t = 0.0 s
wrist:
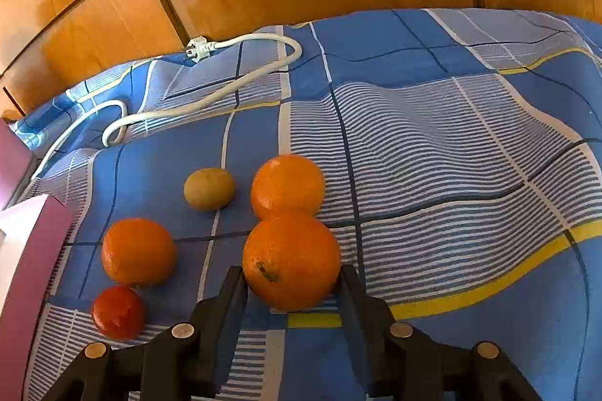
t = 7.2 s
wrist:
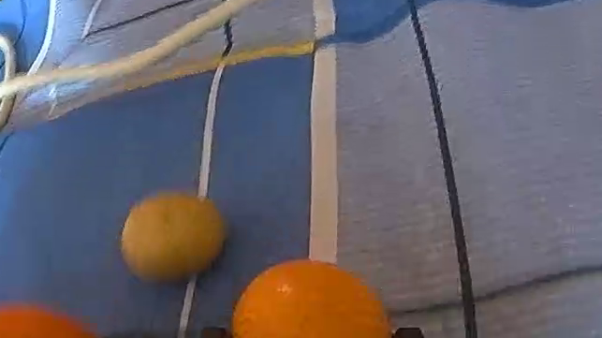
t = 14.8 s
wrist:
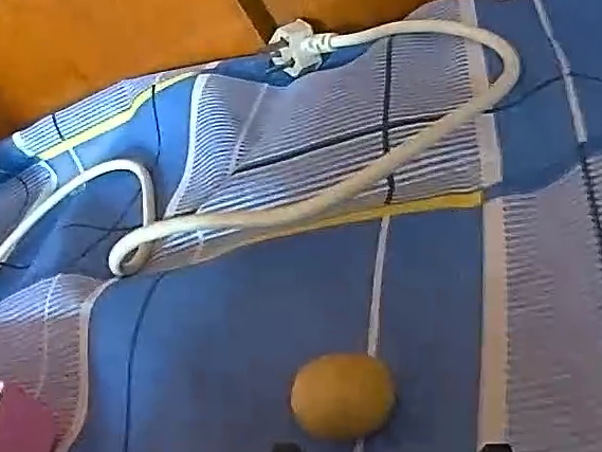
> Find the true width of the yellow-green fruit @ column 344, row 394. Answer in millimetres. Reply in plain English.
The yellow-green fruit @ column 344, row 394 is approximately 30 millimeters in width.
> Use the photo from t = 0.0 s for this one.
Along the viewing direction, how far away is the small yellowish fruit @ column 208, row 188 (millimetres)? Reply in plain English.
Looking through the camera, the small yellowish fruit @ column 208, row 188 is about 159 millimeters away.
